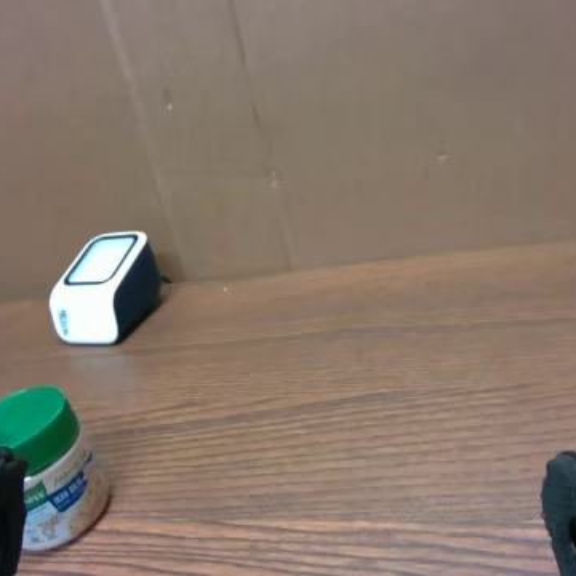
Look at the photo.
Along where the gripper points, the separation between its tips and the label seen at [68, 490] is 16.5 cm.
Along where the gripper points, the separation between its tips and the jar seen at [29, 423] is 17.7 cm.
The left/right displacement of the jar relative to the tool tip is 16.3 cm left.
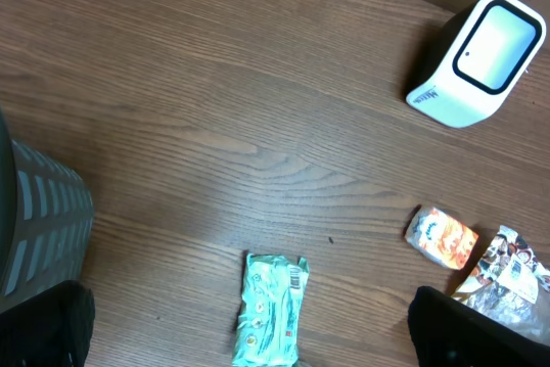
Along where the gripper points, the separation between its tips and the pale green packet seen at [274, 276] is 21.5 cm.
Along where the gripper points, the separation between its tips and the white barcode scanner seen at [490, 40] is 32.1 cm.
The left/right displacement of the white barcode scanner relative to the tool tip is 26.4 cm right.
